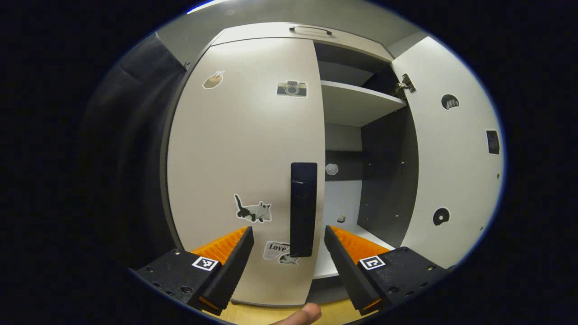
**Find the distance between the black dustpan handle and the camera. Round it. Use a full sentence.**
I'd need a view that shows the black dustpan handle, and this one doesn't.

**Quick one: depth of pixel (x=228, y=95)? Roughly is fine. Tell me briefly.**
Depth: 178 mm.

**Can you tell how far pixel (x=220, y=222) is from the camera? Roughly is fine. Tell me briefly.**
I'd say 177 mm.

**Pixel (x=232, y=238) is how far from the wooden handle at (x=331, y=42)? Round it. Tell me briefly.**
I don't see a wooden handle.

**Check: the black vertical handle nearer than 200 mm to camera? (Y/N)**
Y

